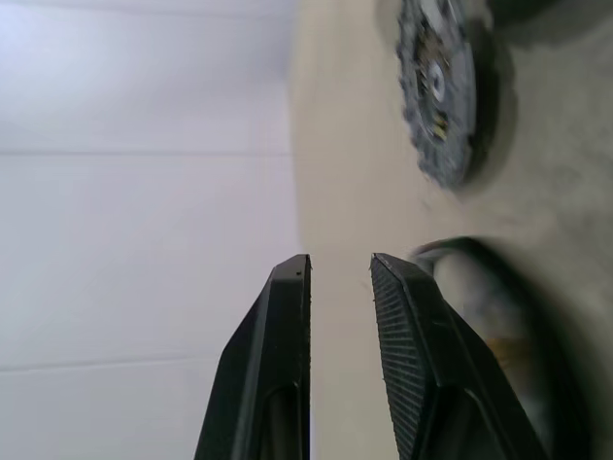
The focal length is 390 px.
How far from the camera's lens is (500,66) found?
0.134 meters

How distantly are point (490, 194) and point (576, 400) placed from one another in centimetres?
7.4

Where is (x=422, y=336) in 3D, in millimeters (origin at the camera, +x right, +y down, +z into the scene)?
(20, 18, 65)

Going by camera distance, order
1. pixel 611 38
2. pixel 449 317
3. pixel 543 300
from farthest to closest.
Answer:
1. pixel 543 300
2. pixel 611 38
3. pixel 449 317

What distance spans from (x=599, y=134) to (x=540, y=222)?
0.105 feet

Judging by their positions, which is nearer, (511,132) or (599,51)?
(599,51)

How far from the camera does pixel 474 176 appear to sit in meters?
0.156

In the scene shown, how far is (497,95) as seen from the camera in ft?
0.452

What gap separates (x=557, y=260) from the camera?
0.376 feet

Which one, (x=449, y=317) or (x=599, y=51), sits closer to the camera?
(x=449, y=317)

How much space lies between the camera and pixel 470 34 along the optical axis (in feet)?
0.442

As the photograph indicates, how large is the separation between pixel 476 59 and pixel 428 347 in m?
0.126

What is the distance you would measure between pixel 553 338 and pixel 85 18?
3.285 ft

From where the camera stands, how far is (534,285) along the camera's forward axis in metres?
0.125

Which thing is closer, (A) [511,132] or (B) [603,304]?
(B) [603,304]

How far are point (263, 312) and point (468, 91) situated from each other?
0.369 ft

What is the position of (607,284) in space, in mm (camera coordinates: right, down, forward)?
(78, 14, 98)

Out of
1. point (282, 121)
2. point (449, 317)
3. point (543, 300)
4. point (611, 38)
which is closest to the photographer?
point (449, 317)

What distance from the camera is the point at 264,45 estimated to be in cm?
83.2

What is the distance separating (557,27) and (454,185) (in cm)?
7.2

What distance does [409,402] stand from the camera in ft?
0.220

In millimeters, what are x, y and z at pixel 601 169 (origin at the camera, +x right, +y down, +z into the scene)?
(76, -16, 98)

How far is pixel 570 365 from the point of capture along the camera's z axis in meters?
0.111
